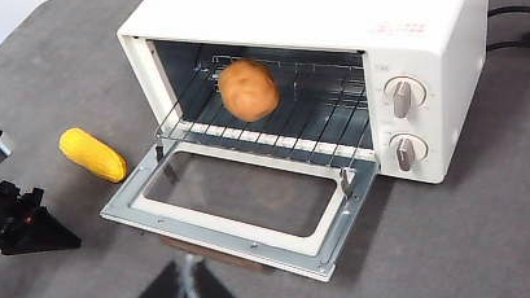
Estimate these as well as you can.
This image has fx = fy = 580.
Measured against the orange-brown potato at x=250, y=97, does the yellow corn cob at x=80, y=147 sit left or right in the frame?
left
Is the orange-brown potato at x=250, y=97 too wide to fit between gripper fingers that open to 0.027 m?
yes
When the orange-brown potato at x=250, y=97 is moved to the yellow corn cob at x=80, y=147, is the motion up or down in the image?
down
